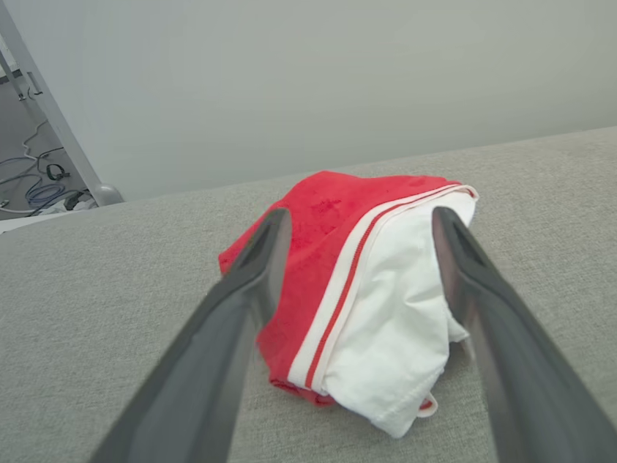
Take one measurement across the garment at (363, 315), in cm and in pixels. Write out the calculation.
Actual size ≈ 12.3 cm
Edges: (356, 412), (375, 178)
Apparent size = √((375 − 356)² + (412 − 178)²) = 235 px
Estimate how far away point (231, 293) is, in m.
0.07
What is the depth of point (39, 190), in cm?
111.9
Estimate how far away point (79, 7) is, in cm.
46.5
